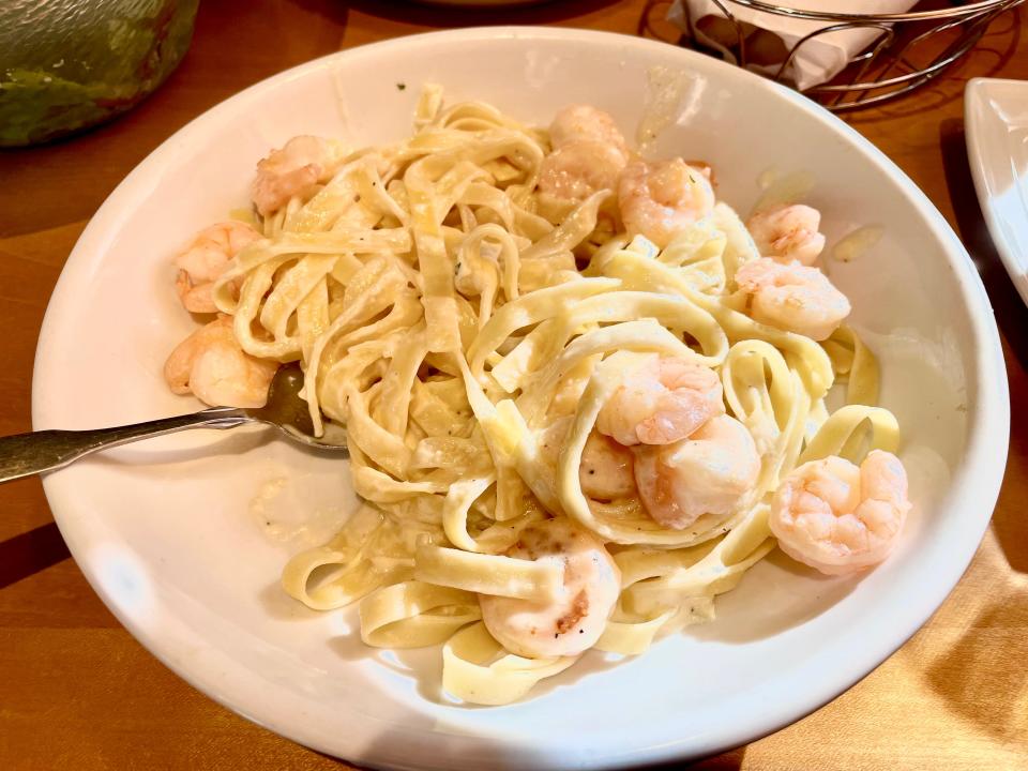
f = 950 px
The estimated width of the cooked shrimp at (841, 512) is 3.8 cm.
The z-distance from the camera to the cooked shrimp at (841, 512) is 26.0 cm.
